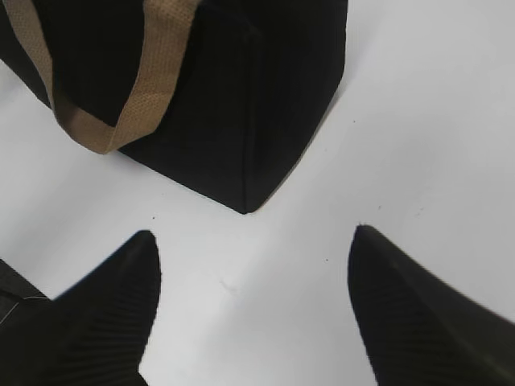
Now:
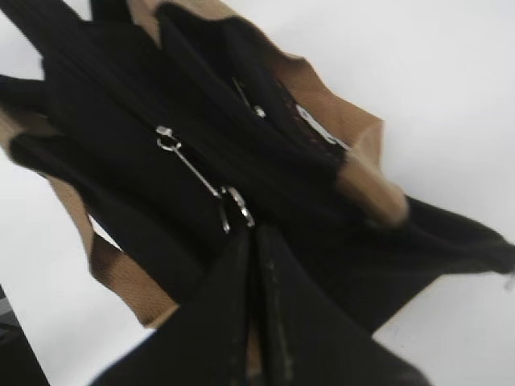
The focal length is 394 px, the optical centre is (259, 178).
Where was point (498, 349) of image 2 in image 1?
[376, 114]
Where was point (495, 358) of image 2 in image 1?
[376, 121]
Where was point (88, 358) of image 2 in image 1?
[57, 243]
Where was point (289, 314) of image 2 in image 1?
on the gripper
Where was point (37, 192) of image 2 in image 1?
out of view
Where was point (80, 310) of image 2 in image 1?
[38, 209]
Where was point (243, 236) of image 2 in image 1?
on the gripper
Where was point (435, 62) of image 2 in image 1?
out of view
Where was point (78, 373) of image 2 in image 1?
[51, 258]
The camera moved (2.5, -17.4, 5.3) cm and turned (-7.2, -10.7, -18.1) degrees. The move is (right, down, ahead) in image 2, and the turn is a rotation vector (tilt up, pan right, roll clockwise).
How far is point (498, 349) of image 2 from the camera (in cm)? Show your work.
In image 1: (376, 114)
Lens distortion: small
Corrected for the turn = (376, 114) rotated by (7.2, 10.7, 18.1) degrees = (489, 112)
Parallax in y = 112 − 349 = -237 px
Pixels from centre = 112 − 178 = -66 px
Depth = (focal length × move down − pixels from centre × move ahead) ÷ parallax = (394 × (-17.4) − (-66) × 5.3) ÷ (-237) = (-6855.6 − (-349.8)) ÷ (-237) = -6505.8 ÷ (-237) = 27.5 cm
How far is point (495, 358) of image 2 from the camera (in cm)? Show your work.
In image 1: (376, 121)
Lens distortion: small
Corrected for the turn = (376, 121) rotated by (7.2, 10.7, 18.1) degrees = (486, 119)
Parallax in y = 119 − 358 = -239 px
Pixels from centre = 119 − 178 = -59 px
Depth = (focal length × move down − pixels from centre × move ahead) ÷ parallax = (394 × (-17.4) − (-59) × 5.3) ÷ (-239) = (-6855.6 − (-312.7)) ÷ (-239) = -6542.9 ÷ (-239) = 27.4 cm
